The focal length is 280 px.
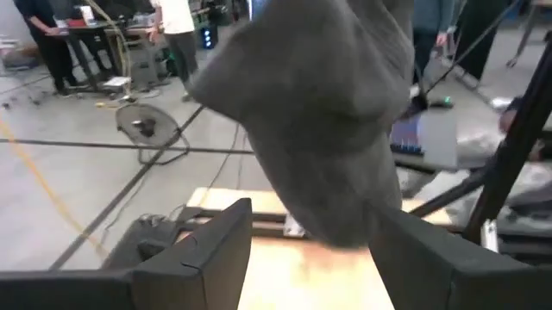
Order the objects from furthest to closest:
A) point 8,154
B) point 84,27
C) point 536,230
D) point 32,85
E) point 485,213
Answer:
point 32,85
point 84,27
point 8,154
point 536,230
point 485,213

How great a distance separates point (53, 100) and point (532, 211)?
530.9 cm

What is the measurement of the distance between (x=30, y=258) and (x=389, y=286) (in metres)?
2.367

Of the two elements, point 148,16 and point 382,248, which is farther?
point 148,16

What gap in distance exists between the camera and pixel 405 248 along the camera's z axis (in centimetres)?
7.6

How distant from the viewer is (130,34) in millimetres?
4094

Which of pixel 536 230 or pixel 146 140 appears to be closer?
pixel 536 230

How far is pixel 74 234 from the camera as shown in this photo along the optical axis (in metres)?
1.895

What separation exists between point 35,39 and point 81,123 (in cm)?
138.4

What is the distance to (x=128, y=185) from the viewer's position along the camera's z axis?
2.338 metres

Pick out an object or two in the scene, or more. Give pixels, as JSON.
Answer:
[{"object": "held cap", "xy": [319, 112]}]

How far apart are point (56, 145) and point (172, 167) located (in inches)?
57.30

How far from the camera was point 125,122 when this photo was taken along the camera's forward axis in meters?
2.450

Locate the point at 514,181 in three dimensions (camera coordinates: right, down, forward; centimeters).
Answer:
(46.5, 4.6, 54.4)

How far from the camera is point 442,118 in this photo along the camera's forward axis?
3.548 feet

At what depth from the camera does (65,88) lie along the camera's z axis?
13.229 feet

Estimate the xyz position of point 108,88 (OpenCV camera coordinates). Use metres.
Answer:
(-2.437, -1.001, 3.974)

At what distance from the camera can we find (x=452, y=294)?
5.9cm
